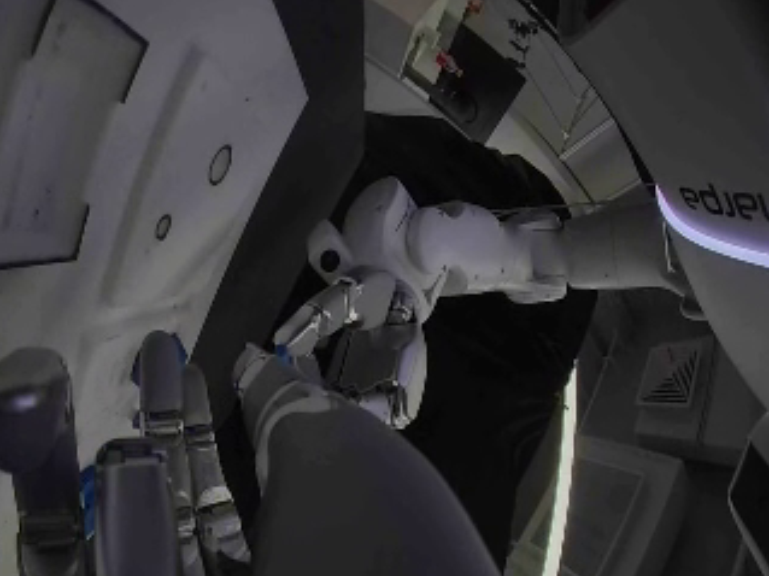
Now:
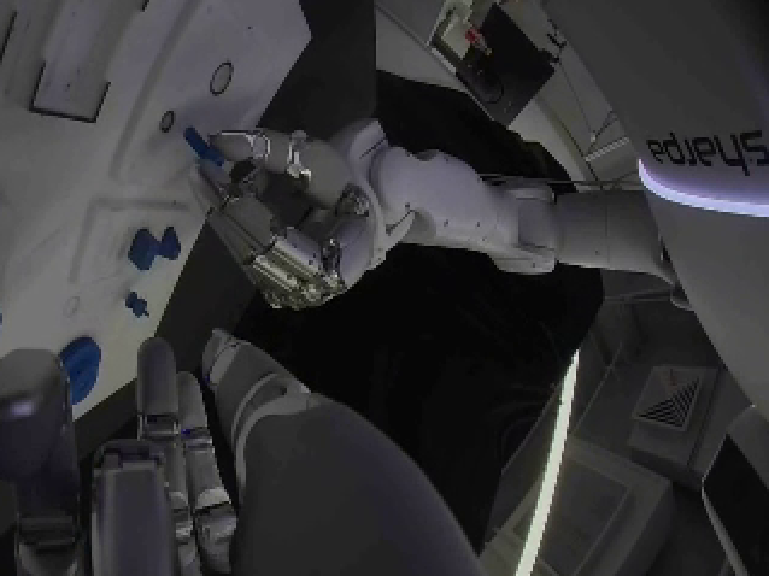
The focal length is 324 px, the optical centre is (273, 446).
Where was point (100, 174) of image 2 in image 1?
[90, 305]
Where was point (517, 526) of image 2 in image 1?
[535, 536]
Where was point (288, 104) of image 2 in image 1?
[285, 175]
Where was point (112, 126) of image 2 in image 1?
[97, 249]
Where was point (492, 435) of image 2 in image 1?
[504, 456]
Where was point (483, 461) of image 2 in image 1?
[497, 484]
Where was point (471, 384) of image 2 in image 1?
[478, 410]
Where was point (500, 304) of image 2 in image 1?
[498, 325]
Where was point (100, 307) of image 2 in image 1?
[104, 434]
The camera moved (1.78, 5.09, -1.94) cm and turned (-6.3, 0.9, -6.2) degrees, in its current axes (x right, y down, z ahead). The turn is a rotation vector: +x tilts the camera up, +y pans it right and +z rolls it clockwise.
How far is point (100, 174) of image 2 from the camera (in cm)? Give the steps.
Same point in image 1: (90, 305)
Lens distortion: too large to triangulate
Depth ≈ 15.7 cm
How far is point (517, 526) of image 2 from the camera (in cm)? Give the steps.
Same point in image 1: (535, 536)
Lens distortion: too large to triangulate
Depth ≈ 240.4 cm
